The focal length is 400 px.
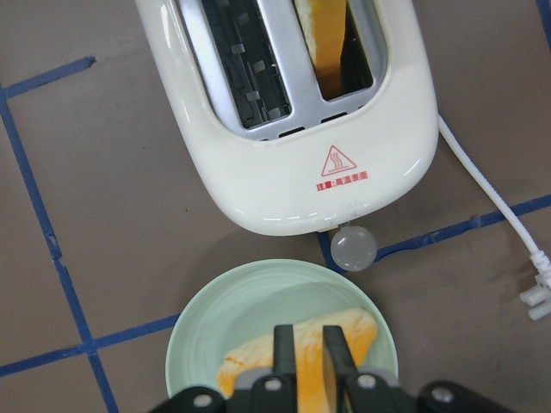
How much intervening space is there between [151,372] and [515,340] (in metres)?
0.326

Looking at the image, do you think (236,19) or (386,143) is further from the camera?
(236,19)

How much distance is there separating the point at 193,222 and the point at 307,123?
0.627ft

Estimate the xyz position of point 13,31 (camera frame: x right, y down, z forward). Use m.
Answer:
(-0.237, -0.153, 0.350)

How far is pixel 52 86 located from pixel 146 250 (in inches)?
6.62

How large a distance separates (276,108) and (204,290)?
0.595 ft

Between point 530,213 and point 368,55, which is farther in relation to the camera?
point 530,213

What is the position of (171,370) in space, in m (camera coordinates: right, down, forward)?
(-0.093, 0.143, 0.342)

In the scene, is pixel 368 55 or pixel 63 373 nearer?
pixel 368 55

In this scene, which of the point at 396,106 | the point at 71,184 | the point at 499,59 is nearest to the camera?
the point at 396,106

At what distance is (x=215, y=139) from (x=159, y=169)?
17.6 centimetres

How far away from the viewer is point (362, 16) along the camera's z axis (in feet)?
0.624

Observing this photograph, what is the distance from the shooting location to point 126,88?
0.349 metres

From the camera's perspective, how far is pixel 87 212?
357 millimetres

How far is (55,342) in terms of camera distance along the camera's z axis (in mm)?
365

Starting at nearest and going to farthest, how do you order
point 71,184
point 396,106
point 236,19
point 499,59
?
1. point 396,106
2. point 236,19
3. point 499,59
4. point 71,184

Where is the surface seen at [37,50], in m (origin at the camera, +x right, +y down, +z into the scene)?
(-0.215, -0.136, 0.350)

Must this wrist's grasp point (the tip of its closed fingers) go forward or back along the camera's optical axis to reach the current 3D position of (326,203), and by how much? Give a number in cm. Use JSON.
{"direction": "forward", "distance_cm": 3.3}

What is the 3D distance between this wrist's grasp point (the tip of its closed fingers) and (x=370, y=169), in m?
0.089

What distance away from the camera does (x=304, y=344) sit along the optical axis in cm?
14.0

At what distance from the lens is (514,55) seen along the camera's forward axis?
33.4 centimetres

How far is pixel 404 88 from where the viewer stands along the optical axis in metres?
0.188

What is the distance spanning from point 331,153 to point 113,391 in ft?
1.047

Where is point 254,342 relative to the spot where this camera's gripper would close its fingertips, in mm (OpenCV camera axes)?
(-33, 56, 176)

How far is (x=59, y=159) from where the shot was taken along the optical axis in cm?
35.5

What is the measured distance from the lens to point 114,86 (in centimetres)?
34.9

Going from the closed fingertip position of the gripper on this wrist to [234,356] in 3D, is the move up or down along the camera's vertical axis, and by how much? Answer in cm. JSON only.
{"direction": "down", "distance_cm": 6.7}
